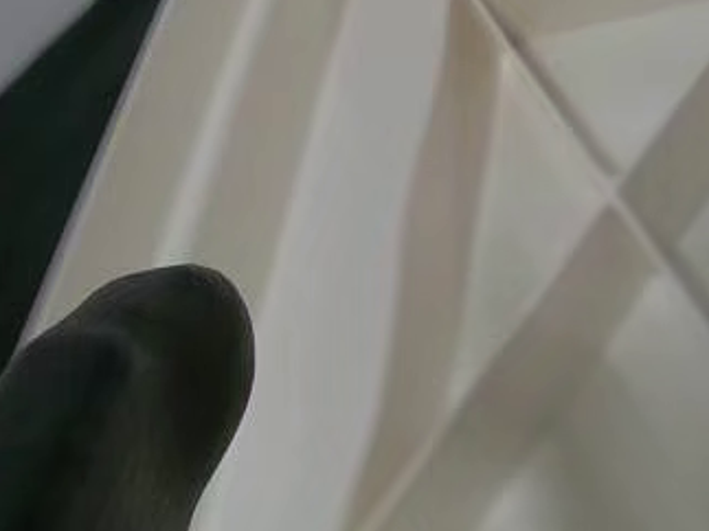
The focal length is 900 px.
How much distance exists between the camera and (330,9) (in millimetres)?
271

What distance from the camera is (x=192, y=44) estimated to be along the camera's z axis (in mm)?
272

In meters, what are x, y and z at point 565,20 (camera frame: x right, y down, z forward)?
(0.050, -0.058, 0.205)

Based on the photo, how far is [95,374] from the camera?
0.239ft

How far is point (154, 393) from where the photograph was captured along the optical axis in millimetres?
78

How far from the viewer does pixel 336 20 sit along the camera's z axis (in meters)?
0.271

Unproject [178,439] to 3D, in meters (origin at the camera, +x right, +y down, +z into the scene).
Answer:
(-0.016, 0.016, 0.083)

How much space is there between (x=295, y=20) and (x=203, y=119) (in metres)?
0.041

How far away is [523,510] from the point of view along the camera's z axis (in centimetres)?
14.8

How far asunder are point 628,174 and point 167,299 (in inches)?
3.94

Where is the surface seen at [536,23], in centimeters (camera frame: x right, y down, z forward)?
(4.4, -5.9, 21.1)

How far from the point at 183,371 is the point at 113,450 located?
1.5 cm

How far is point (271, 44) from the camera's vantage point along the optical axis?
265 mm

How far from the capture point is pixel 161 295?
8.8cm

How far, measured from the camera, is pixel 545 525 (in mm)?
144
